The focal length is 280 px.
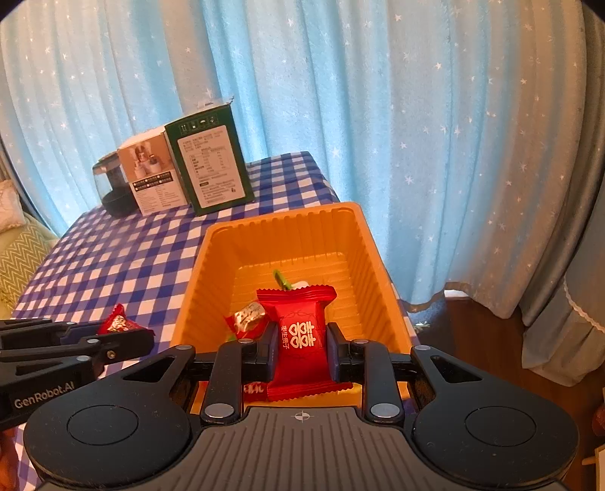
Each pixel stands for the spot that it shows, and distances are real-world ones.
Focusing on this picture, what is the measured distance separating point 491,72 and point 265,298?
87.0 cm

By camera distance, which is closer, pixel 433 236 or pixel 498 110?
pixel 498 110

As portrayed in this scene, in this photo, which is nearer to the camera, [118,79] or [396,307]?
[396,307]

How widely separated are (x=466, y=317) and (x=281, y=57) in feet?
4.015

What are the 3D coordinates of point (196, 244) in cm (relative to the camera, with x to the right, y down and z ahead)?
(-18.3, -2.9, 47.3)

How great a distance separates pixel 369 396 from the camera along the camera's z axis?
63mm

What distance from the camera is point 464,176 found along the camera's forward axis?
761mm

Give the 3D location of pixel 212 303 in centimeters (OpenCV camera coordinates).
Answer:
(-10.5, 5.0, 32.2)

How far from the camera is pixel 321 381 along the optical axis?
0.412 ft

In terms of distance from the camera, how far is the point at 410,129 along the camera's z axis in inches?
26.93

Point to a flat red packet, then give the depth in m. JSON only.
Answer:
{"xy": [301, 321], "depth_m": 0.135}

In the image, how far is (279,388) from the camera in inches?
5.04

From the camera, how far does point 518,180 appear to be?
2.392 ft

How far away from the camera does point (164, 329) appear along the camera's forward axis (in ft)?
1.124

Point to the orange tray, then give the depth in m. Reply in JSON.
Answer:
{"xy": [287, 227], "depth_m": 0.386}

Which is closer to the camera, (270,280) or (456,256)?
(270,280)

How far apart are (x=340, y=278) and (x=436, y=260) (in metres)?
0.758

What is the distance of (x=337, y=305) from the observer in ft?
1.089

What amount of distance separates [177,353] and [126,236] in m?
0.595
